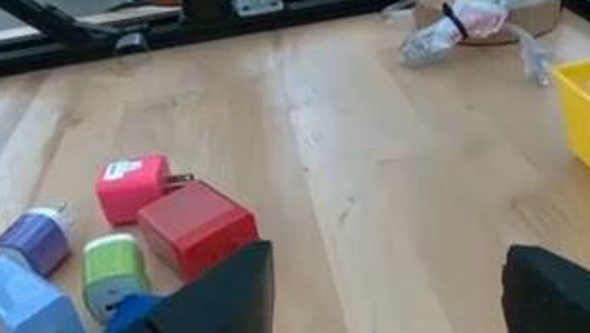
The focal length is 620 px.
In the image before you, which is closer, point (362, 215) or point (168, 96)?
point (362, 215)

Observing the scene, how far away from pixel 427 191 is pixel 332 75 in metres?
0.201

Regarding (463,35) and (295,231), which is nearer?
(295,231)

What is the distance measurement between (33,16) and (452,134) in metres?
0.457

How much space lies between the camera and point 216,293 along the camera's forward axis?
0.271 ft

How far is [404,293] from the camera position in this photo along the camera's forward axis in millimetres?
306

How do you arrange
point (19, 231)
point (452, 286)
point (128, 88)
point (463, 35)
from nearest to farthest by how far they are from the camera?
point (452, 286) < point (19, 231) < point (463, 35) < point (128, 88)

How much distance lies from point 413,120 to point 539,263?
1.222 feet

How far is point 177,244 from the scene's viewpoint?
0.326 m

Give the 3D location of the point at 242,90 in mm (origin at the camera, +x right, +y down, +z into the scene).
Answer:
(-46, -68, 551)

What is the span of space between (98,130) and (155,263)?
0.666 feet

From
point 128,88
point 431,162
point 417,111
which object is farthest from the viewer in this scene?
point 128,88

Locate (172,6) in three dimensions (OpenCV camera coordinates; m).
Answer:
(-0.148, -0.194, 0.753)

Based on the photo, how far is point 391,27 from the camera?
633 millimetres

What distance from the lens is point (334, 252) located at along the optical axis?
34.1 centimetres

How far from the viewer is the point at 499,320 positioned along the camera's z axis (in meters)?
0.281

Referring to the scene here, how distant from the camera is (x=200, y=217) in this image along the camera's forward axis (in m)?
0.341

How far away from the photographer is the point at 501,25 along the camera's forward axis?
0.515 metres

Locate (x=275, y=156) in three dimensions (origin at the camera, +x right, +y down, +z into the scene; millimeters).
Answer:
(-14, -7, 440)

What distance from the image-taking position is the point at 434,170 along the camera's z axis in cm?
39.5

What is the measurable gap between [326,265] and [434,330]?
0.073 m

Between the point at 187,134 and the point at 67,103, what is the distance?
15.8cm

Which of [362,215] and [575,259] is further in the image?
[362,215]
